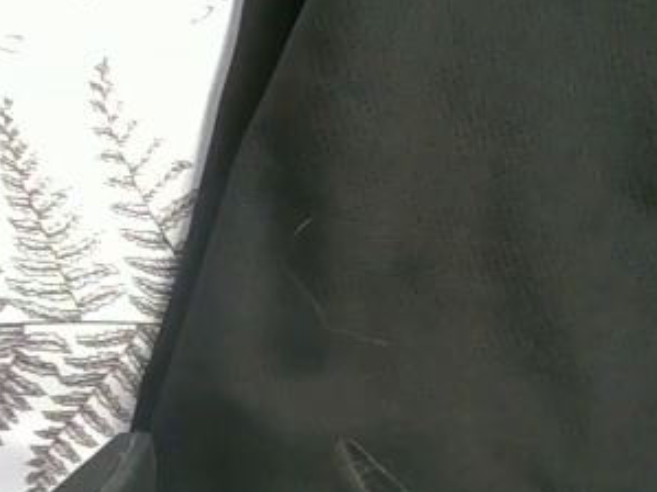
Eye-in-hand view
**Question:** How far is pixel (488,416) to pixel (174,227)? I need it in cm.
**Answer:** 8.0 centimetres

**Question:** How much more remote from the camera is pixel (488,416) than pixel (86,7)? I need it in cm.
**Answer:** 3.0 centimetres

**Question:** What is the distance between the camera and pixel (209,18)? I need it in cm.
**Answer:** 17.1 centimetres

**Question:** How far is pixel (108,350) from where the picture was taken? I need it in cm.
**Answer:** 17.2 centimetres

